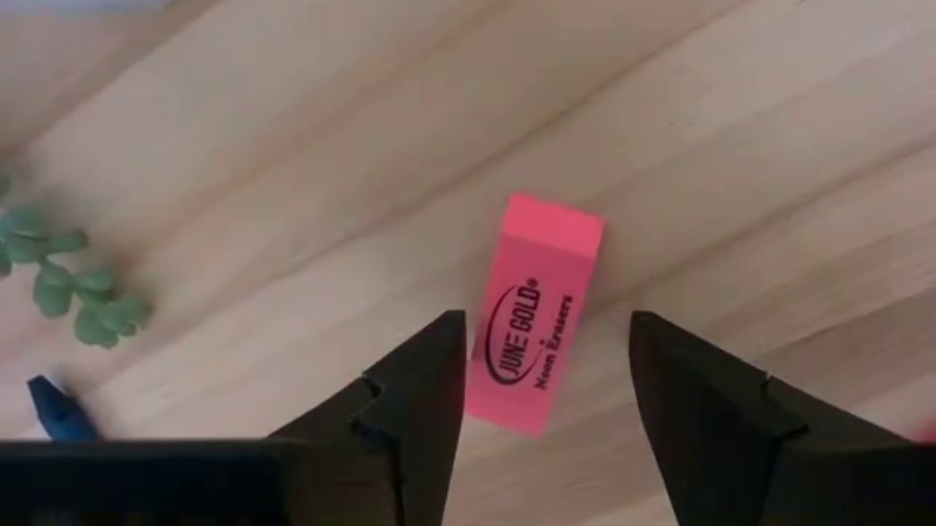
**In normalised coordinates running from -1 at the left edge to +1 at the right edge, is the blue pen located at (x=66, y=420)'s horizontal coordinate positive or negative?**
negative

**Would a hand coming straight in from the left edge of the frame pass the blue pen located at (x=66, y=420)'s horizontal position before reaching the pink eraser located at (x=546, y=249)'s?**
yes

